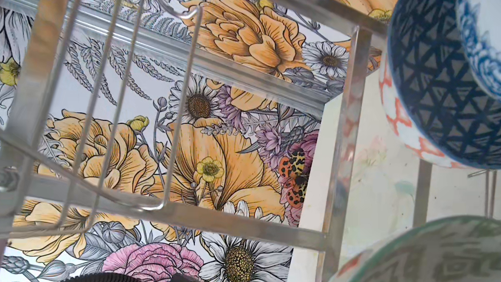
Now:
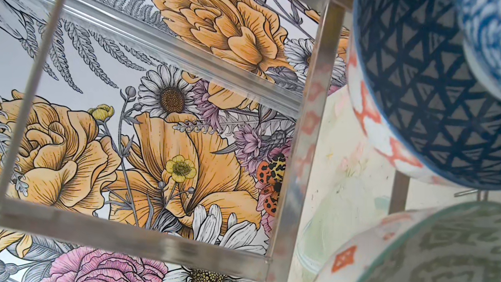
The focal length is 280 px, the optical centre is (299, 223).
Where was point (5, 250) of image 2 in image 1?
[64, 251]
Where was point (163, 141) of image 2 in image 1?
[193, 145]
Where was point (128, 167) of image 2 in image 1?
[164, 171]
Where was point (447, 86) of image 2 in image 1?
[457, 87]
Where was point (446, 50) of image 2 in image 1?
[455, 58]
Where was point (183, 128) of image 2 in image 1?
[210, 131]
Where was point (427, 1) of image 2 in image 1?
[438, 23]
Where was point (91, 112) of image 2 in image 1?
[129, 124]
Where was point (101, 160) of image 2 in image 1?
[140, 166]
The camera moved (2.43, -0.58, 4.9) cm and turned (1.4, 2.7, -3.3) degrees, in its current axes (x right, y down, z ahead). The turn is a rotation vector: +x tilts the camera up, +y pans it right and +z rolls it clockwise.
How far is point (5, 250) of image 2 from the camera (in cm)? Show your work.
Same point in image 1: (64, 251)
Lens distortion: small
Corrected for the turn = (64, 251) rotated by (-1.4, -2.7, 3.3) degrees = (39, 245)
Parallax in x = 39 - 5 = 34 px
Pixels from centre = 39 - 299 = -260 px
Depth = (focal length * move right - pixels from centre * move ahead) / parallax = (280 * 2.43 - (-260) * 4.9) / 34 = (680.4 - (-1274)) / 34 = 1954.4 / 34 = 57.5 cm
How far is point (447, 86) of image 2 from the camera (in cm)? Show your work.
Same point in image 1: (457, 87)
Lens distortion: small, but non-square pixels can throw off triangulation
Depth by eye ~ 17.0 cm
